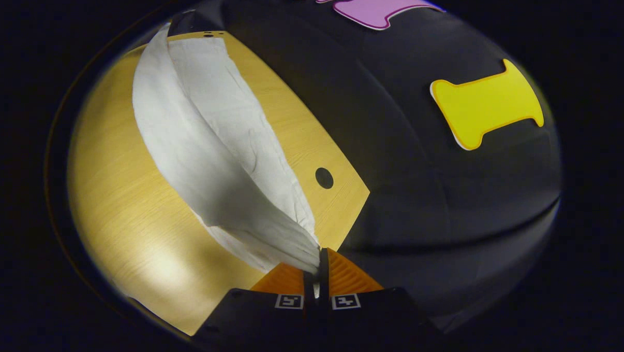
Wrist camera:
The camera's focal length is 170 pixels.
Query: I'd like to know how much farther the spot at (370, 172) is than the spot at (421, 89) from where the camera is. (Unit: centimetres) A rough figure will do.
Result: About 24 cm further away.
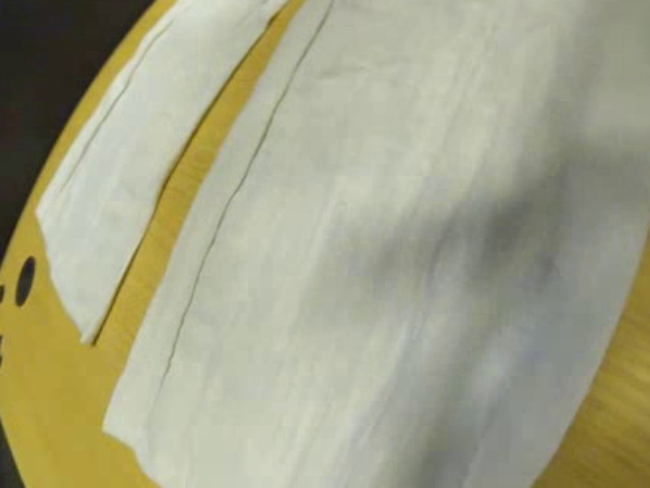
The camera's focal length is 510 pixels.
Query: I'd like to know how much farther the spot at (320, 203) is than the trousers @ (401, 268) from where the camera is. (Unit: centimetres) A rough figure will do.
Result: About 4 cm further away.
